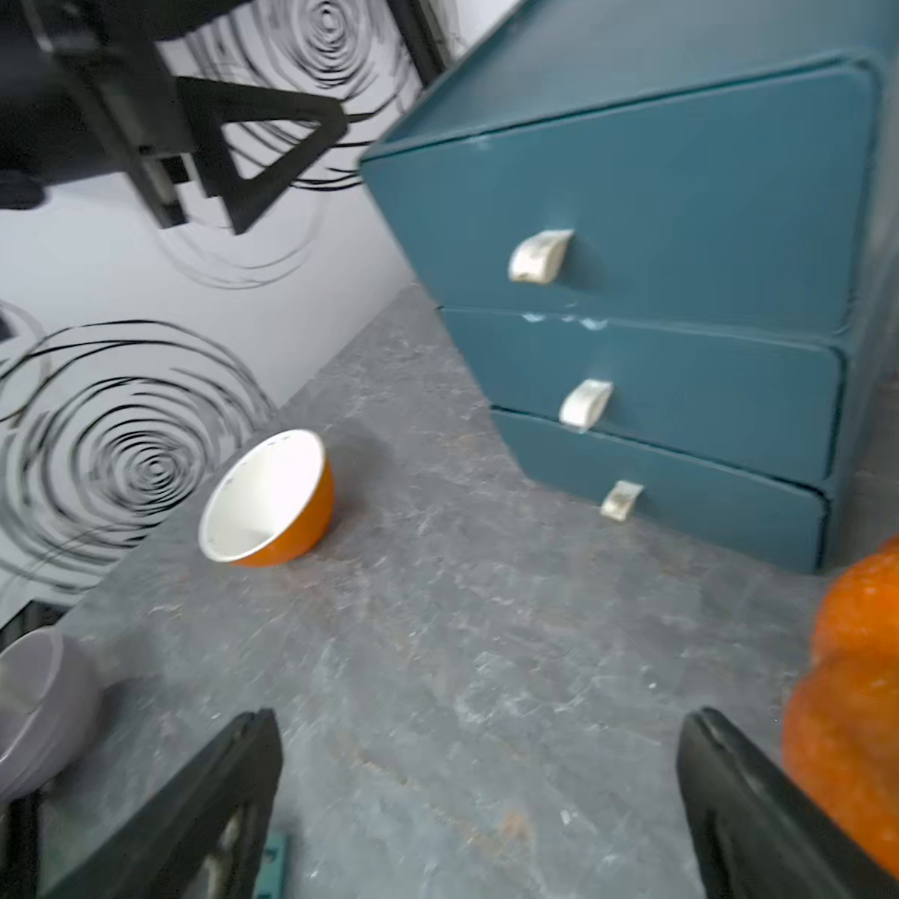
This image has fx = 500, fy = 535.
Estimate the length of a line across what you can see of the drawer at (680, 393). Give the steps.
True span ≈ 17.2 cm
Edges: (467, 360), (837, 418)
Span in the image = √((837 - 467)² + (418 - 360)²) = 375 px
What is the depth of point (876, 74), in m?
0.105
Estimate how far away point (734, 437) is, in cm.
21.0
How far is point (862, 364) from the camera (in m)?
0.179
